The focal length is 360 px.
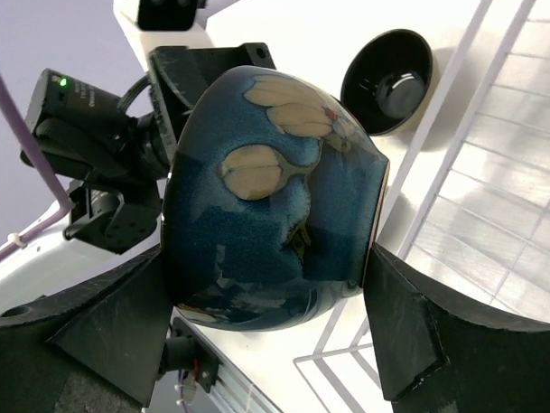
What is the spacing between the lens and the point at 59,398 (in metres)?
0.071

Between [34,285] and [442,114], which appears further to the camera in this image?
[442,114]

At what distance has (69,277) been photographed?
350 millimetres

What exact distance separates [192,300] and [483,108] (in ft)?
1.132

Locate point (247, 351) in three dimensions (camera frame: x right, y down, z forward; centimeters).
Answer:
(-4.7, 24.5, 59.9)

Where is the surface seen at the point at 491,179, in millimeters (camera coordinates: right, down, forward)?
(205, -26, 329)

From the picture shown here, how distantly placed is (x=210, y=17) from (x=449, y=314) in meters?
0.957

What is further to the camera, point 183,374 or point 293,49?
point 183,374

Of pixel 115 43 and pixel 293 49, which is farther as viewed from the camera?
pixel 115 43

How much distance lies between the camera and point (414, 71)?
1.272 ft

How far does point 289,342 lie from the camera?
0.521m

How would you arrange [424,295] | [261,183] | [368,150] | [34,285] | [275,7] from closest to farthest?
[424,295] < [261,183] < [368,150] < [34,285] < [275,7]

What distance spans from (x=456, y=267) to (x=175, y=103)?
0.990 feet

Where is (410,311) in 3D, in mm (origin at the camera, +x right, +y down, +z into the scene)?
(34, 26, 89)

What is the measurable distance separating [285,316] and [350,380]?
356 mm

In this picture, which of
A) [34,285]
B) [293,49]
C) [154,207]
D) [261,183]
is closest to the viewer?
[261,183]

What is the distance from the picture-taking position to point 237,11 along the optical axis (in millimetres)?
768

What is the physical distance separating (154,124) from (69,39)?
0.691m

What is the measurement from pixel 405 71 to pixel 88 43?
2.341 feet

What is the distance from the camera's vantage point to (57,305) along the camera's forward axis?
0.266ft

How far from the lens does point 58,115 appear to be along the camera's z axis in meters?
0.229

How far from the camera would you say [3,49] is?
70.4 cm

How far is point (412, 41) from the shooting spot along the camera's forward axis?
354 millimetres
